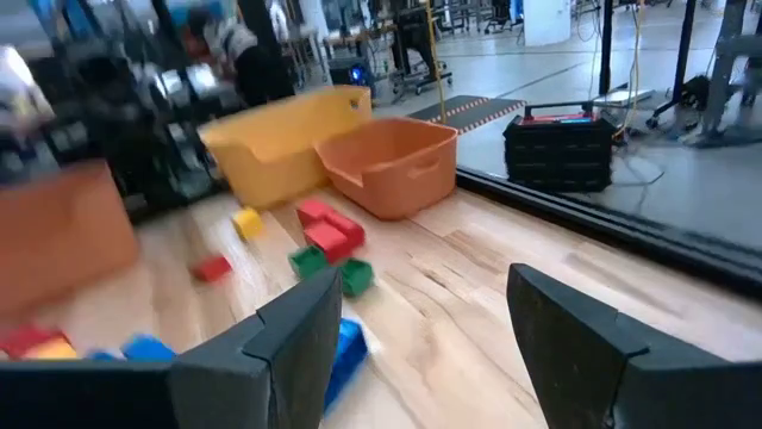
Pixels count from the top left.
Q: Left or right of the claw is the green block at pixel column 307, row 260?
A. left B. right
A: A.
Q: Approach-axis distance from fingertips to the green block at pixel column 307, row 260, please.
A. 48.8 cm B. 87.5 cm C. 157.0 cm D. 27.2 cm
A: D.
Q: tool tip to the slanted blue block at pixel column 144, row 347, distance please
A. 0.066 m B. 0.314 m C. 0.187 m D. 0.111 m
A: B.
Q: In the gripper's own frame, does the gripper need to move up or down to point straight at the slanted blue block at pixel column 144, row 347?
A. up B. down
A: B.
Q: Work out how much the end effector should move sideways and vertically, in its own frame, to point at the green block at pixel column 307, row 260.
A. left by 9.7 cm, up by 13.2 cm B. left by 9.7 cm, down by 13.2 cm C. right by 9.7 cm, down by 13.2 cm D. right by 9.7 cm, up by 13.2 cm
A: B.
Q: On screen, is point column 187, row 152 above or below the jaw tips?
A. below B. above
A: B.
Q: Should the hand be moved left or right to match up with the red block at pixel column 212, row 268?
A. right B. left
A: B.
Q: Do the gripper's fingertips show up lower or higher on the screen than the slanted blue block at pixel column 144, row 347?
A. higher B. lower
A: A.
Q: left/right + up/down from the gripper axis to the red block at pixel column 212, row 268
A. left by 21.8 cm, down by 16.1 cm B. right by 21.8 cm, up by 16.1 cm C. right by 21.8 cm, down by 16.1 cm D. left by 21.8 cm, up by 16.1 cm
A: A.
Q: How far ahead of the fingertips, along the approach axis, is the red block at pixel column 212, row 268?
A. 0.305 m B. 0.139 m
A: A.
